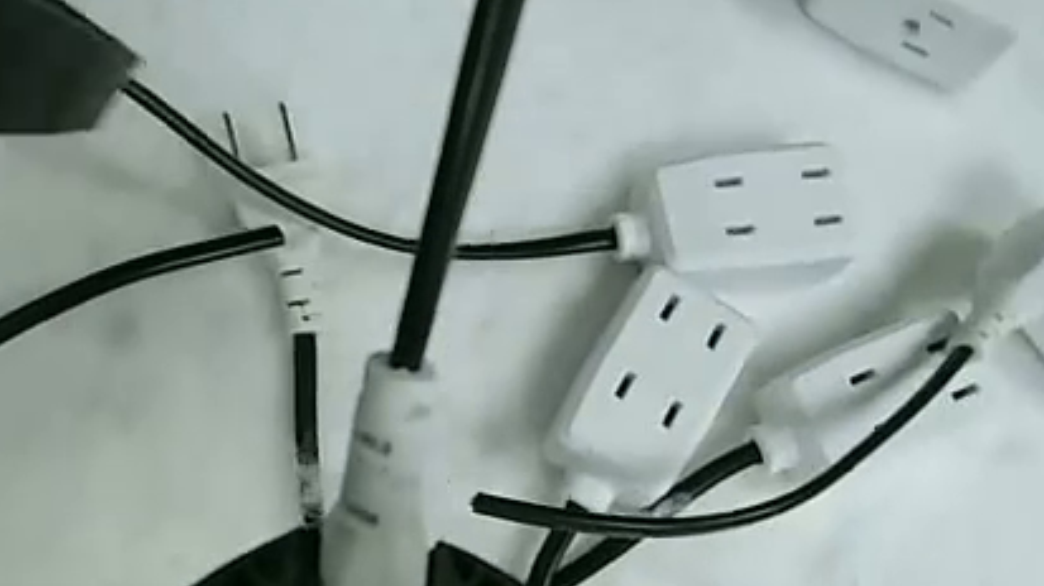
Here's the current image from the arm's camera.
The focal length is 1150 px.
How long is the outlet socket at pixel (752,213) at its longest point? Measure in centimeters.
around 5.1 cm
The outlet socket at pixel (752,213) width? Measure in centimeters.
around 3.0 cm
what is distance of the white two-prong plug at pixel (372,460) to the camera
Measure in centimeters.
around 12.1 cm
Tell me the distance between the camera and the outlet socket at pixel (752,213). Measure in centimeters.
around 26.9 cm
